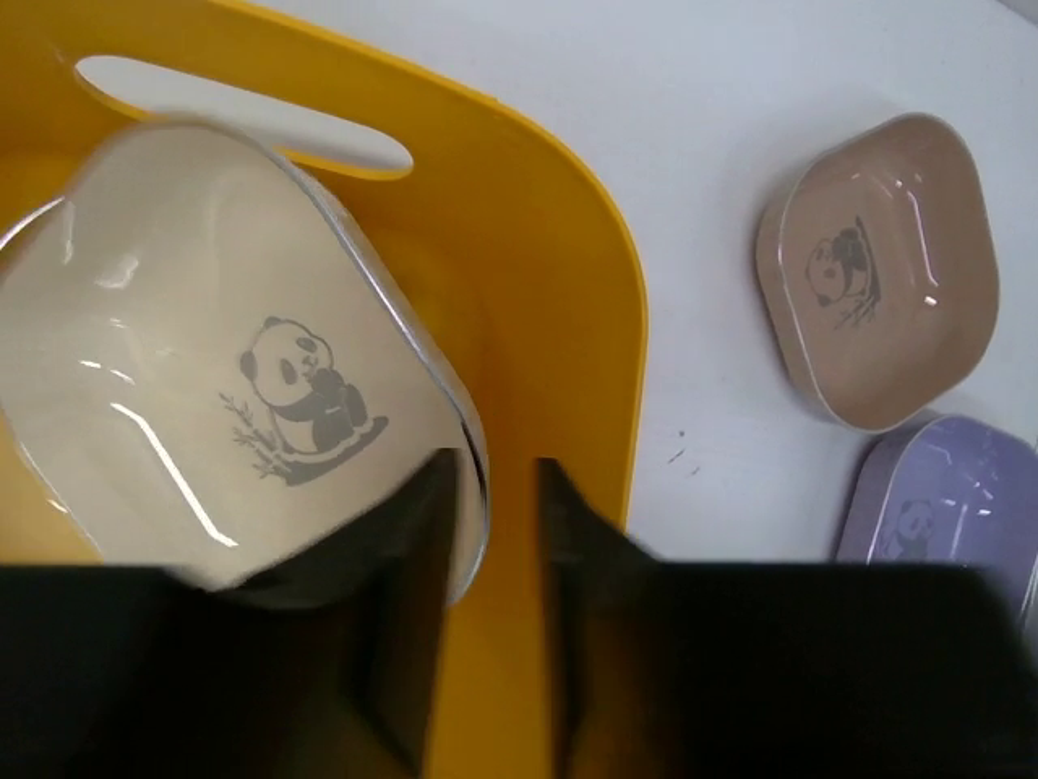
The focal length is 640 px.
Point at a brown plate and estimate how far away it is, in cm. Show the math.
Location: (878, 271)
Edges: (843, 146), (924, 405)
Apparent size = √((924 − 843)² + (405 − 146)²) = 271 px
Physical size ≈ 14.3 cm
Distance from the camera = focal length × physical size / apparent size = 640 × 14.3 / 271 = 33.8 cm
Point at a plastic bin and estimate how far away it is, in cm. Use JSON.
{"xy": [503, 239], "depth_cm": 20.2}
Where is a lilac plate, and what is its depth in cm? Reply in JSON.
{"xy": [946, 494], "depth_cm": 39.6}
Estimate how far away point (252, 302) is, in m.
0.21
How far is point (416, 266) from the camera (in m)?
0.25
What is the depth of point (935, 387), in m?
0.34
